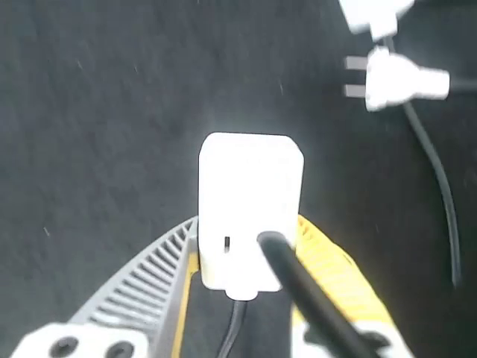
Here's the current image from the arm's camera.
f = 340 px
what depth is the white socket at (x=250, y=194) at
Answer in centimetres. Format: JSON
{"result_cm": 10.4}
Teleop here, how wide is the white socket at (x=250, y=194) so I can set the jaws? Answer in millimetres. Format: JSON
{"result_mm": 31}
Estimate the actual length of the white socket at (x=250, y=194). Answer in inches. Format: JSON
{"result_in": 2.2}
